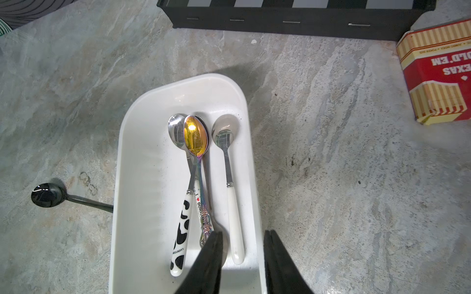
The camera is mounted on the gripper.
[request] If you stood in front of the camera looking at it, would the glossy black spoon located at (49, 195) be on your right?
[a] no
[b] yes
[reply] [b] yes
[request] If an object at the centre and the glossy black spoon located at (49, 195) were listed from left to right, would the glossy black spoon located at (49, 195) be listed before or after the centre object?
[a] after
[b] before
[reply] [b] before
